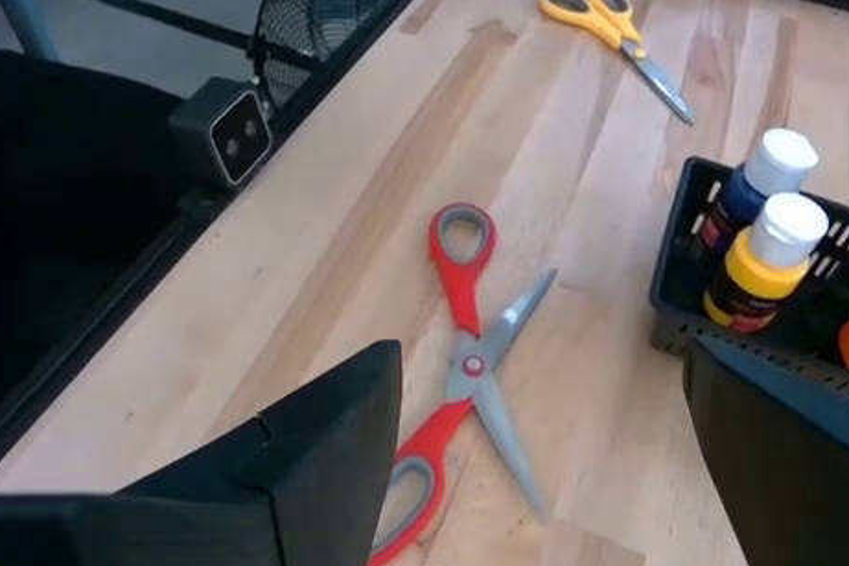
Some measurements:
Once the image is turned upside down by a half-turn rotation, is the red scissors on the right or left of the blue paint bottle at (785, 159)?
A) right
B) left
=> A)
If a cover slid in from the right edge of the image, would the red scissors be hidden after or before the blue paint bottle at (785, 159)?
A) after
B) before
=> A)
